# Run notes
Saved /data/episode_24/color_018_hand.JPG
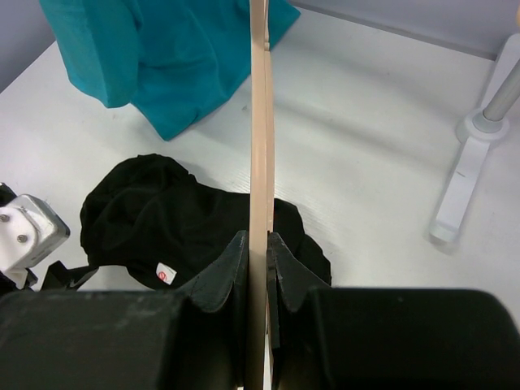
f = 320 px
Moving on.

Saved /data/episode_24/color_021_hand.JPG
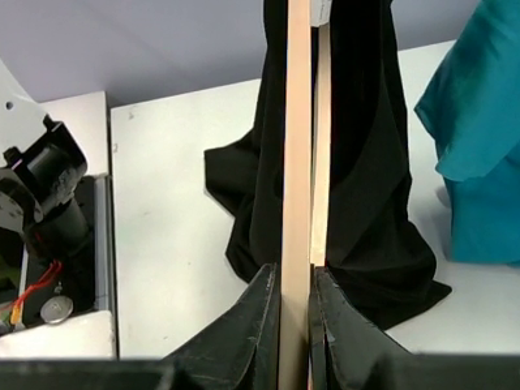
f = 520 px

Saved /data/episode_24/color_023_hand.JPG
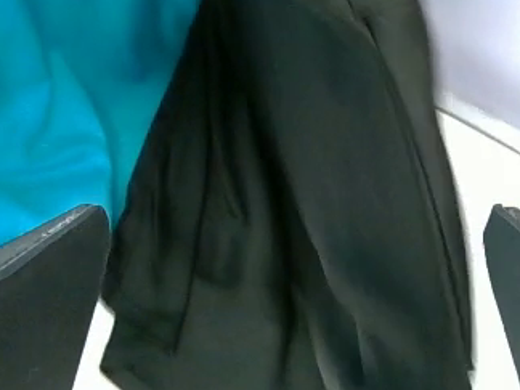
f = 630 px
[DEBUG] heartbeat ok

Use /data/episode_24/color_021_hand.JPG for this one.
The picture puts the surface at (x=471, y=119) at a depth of 324mm.
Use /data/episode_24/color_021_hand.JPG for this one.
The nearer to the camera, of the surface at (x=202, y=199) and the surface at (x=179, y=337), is the surface at (x=179, y=337).
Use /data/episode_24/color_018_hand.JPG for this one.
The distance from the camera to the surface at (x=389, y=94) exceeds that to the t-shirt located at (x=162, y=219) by 112mm.
